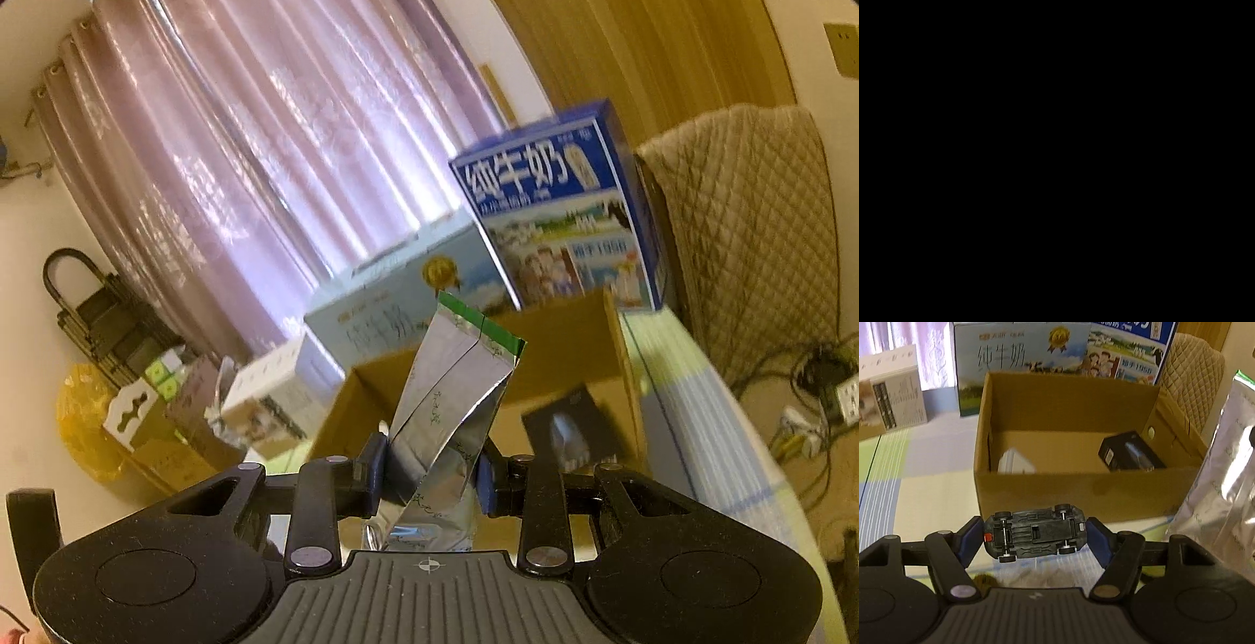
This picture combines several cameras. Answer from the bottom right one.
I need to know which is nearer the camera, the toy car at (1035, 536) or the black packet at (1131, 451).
The nearer one is the toy car.
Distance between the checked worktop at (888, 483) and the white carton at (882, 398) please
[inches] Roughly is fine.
They're about 6 in apart.
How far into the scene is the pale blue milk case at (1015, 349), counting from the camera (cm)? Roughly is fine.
That's 40 cm.
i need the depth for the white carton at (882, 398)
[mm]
About 337 mm.
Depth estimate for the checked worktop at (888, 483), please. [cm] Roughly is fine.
Approximately 34 cm.
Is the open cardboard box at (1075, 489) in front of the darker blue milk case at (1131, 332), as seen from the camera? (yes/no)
Yes
